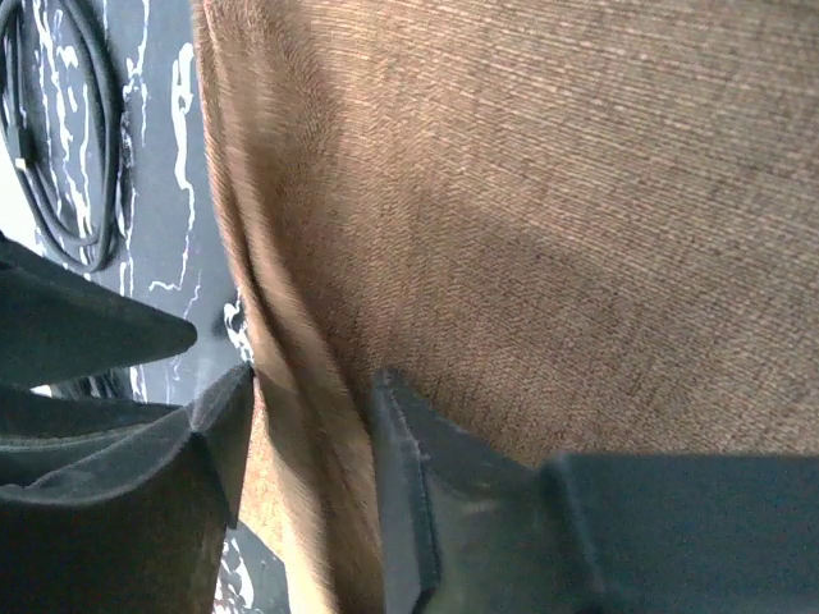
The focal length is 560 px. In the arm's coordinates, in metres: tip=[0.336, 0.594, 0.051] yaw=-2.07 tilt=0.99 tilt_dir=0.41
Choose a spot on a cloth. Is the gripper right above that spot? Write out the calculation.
Cloth: at (545, 191)
Going straight down, the gripper lands at: (320, 373)
Gap right in the image ≈ 0.052 m
Gap up in the image ≈ 0.053 m
Image right, in the arm's axes = (cos(yaw), sin(yaw)) = (cos(-2.07), sin(-2.07)) = (-0.479, -0.878)
Image up, in the arm's axes = (-sin(yaw), cos(yaw)) = (0.878, -0.479)
Move = gap right × image right + gap up × image up = 0.052 × (-0.479, -0.878) + 0.053 × (0.878, -0.479) = (0.022, -0.071) m
Target = tip + move = (0.336, 0.594) + (0.022, -0.071) = (0.358, 0.523) m
Length of the move = √(0.022² + (-0.071)²) = 0.074 m
Lined up (within 0.02 m)? 0.074 ≥ 0.02, so no
